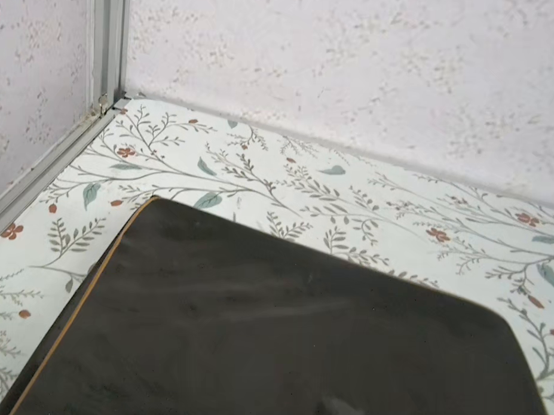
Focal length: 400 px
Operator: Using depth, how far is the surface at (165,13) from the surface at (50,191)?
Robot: ~24.7 cm
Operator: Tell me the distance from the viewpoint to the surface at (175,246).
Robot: ~22.9 cm
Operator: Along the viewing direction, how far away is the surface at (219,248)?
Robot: ~24.0 cm
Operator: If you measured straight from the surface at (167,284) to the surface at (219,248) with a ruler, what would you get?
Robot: ~4.2 cm
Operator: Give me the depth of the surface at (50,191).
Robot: ~28.1 cm
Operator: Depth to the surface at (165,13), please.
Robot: ~42.8 cm
